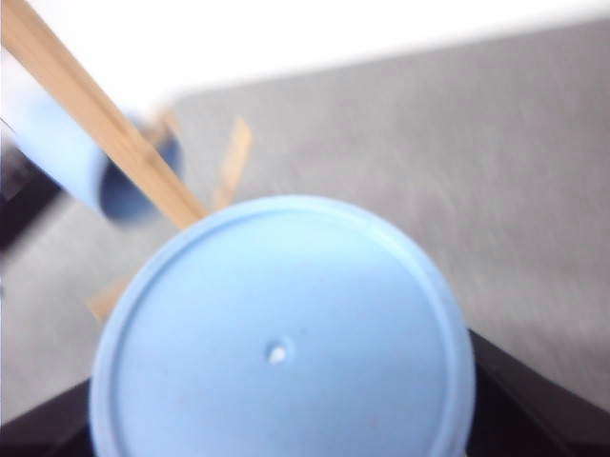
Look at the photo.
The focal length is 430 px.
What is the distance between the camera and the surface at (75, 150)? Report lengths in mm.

about 300 millimetres

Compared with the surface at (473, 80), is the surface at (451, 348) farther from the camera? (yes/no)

no

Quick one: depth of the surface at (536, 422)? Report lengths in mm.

about 69 millimetres

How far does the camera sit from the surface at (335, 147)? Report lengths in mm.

about 616 millimetres

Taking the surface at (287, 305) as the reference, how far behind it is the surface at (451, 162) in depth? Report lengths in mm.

about 409 millimetres

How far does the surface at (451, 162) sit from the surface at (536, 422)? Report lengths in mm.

about 444 millimetres

